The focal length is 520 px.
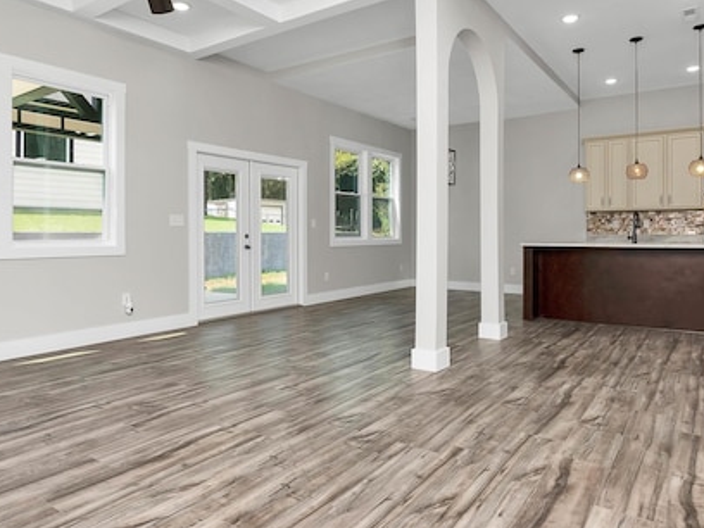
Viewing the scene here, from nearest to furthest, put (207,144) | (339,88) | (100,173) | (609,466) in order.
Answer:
(609,466) < (100,173) < (207,144) < (339,88)

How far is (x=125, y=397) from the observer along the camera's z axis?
11.1ft

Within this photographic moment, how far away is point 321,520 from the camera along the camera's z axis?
1.95 meters

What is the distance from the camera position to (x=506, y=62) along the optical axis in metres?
5.99

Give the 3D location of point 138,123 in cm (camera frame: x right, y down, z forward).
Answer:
(-219, -146, 527)

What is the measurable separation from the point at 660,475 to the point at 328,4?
4146 mm

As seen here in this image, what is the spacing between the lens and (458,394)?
338 cm

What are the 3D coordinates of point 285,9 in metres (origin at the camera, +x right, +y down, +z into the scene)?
(-0.63, -2.42, 4.75)

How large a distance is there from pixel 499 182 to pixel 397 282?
15.7ft

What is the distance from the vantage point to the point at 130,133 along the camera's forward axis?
5.19m

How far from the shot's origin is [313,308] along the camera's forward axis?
7.28 m

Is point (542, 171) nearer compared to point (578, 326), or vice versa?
point (578, 326)

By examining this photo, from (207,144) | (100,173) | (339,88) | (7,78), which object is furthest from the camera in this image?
(339,88)

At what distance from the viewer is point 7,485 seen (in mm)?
2248

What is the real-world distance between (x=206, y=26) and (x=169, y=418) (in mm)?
4031

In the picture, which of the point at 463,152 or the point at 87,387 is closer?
the point at 87,387

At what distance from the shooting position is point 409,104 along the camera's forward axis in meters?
7.91

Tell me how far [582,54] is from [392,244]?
4503mm

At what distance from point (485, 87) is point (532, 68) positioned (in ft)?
5.85

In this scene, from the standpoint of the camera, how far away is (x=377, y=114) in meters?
8.62

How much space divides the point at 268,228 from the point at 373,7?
3314 mm

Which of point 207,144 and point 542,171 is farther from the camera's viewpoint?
point 542,171

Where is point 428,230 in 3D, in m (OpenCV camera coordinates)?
(0.59, -0.27, 3.93)
